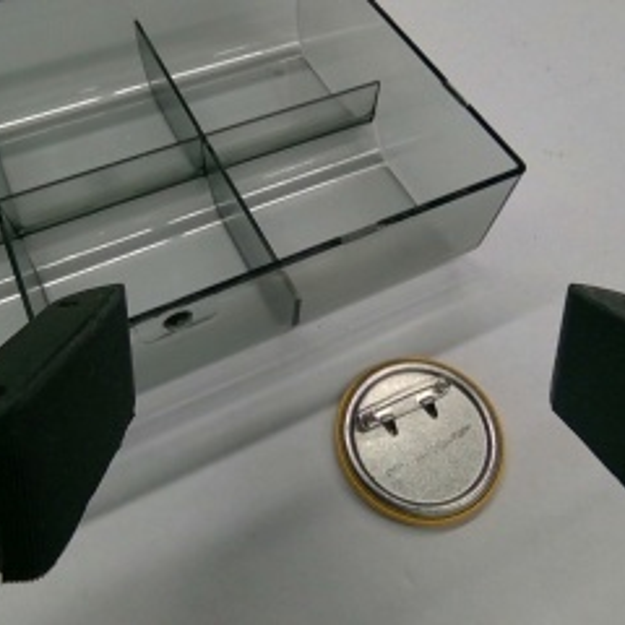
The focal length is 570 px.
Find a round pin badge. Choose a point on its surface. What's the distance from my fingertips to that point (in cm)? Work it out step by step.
Where the fingertips would meet: pixel (358, 345), depth ≈ 11.2 cm
Round pin badge: pixel (415, 425), depth ≈ 14.7 cm
Ahead = object depth - fingertip depth = 14.7 - 11.2 = 3.5 cm
Right of the fingertips ≈ 1.8 cm
Down from the fingertips ≈ 2.3 cm
Straight-line distance = √(ahead² + right² + down²) = √(3.5² + 1.8² + 2.3²) = 4.6 cm
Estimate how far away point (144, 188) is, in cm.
17.0
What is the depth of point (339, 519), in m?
0.14
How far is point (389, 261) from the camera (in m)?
0.14
